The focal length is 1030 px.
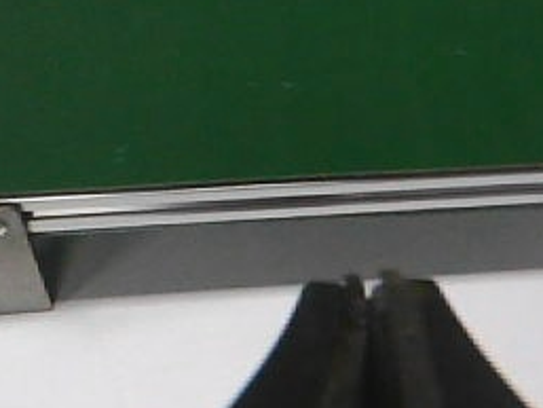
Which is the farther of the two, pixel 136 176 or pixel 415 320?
pixel 136 176

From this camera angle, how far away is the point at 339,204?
0.334m

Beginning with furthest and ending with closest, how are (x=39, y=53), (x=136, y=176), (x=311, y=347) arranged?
(x=39, y=53) → (x=136, y=176) → (x=311, y=347)

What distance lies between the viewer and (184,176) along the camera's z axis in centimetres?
32.5

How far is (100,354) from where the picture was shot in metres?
0.371

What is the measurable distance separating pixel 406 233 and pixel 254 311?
0.066 metres

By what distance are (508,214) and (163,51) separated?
14.7 centimetres

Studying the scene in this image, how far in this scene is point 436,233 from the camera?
0.395 metres

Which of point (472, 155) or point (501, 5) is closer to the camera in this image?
point (472, 155)

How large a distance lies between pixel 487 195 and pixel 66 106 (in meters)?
0.139

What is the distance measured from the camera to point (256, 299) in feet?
1.248

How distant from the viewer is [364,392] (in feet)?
0.342

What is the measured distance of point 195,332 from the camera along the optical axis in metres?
0.374

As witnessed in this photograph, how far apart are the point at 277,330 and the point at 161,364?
41 millimetres

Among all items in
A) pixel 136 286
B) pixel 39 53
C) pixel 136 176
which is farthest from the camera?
pixel 136 286

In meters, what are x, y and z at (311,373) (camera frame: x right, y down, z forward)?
(0.004, 0.015, 0.097)

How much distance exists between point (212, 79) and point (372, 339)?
242 mm

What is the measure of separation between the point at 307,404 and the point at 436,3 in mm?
292

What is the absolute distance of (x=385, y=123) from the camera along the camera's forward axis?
335mm

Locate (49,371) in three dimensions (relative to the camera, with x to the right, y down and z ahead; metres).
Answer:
(-0.074, 0.056, 0.368)

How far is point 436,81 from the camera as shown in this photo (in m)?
0.344

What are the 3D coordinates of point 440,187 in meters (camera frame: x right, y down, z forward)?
(0.054, -0.005, 0.328)

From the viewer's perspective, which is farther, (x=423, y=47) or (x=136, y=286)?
(x=136, y=286)
